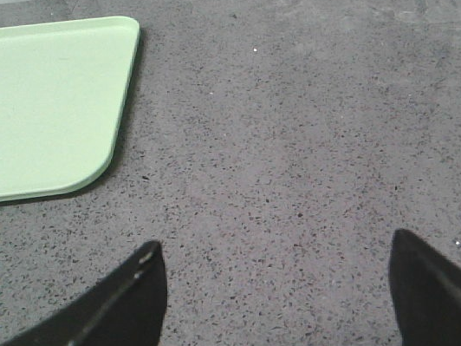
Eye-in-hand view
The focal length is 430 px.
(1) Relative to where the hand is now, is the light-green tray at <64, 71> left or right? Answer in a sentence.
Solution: To grasp the light-green tray at <64, 71>, the jaws have to slide left.
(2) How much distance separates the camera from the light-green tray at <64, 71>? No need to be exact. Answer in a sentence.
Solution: By my estimate, the light-green tray at <64, 71> is 0.44 metres from the camera.
